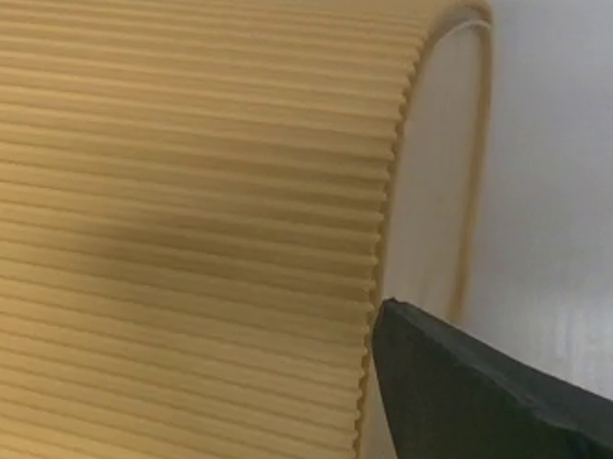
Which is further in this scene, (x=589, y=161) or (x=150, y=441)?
(x=589, y=161)

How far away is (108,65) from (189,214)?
45 mm

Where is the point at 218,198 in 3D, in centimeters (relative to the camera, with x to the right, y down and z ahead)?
(-2.2, -0.7, 18.8)

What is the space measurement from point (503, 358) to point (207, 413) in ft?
0.325

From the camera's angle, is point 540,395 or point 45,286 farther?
point 45,286

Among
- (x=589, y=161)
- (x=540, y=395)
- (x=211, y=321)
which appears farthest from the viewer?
(x=589, y=161)

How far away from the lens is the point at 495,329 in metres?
0.431

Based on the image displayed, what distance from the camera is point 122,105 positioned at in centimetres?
19.3

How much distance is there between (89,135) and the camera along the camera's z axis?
193 mm

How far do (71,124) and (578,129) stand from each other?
0.297m

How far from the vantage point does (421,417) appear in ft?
0.428

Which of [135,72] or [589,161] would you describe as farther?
[589,161]

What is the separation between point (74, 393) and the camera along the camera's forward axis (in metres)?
0.202

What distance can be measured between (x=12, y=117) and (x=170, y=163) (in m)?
0.046

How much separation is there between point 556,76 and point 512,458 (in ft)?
1.160

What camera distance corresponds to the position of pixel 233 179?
187 millimetres

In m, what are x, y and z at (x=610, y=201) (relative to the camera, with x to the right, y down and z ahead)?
(0.143, -0.013, 0.415)

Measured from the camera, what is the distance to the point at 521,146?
42.8 centimetres

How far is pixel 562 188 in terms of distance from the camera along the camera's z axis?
0.422 meters

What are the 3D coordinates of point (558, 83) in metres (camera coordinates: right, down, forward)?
(0.123, -0.073, 0.424)

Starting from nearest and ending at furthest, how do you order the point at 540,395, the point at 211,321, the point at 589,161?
1. the point at 540,395
2. the point at 211,321
3. the point at 589,161

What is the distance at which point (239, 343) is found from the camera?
19.2cm

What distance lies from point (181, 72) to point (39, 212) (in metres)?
0.052
